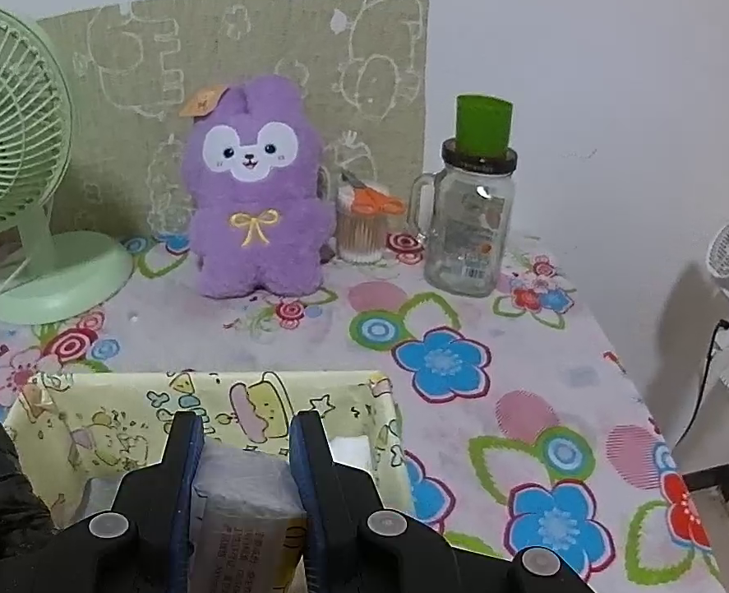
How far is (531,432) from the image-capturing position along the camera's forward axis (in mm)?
359

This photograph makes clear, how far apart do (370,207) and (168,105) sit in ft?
0.829

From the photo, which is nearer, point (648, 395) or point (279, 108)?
point (279, 108)

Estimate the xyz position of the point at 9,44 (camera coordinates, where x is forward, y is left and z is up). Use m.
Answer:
(0.267, 0.246, 0.190)

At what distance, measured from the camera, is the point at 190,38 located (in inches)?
18.27

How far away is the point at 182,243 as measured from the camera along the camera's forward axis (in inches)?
22.15

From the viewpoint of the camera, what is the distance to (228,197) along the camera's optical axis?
1.469ft

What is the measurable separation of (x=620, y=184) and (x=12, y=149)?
685 mm

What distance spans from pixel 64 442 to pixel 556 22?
617mm

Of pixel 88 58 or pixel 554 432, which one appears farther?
pixel 88 58

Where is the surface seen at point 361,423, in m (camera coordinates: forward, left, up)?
(0.268, 0.000, -0.068)

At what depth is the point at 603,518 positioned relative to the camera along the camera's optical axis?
29.5 cm

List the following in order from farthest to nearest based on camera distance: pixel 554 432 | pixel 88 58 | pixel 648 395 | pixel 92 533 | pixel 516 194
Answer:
pixel 648 395, pixel 516 194, pixel 88 58, pixel 554 432, pixel 92 533

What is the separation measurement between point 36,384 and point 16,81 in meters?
0.231

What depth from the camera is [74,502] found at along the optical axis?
0.249 meters

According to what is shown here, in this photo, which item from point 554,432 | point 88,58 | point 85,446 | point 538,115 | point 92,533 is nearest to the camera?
point 92,533

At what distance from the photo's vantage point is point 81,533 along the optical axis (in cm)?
6.6

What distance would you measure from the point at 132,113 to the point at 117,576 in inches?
21.65

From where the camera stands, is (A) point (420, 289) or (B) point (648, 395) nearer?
(A) point (420, 289)

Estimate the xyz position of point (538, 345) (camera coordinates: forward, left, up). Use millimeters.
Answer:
(445, -162, -44)

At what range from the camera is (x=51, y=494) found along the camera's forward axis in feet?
0.742

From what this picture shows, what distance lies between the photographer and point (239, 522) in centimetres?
8.7
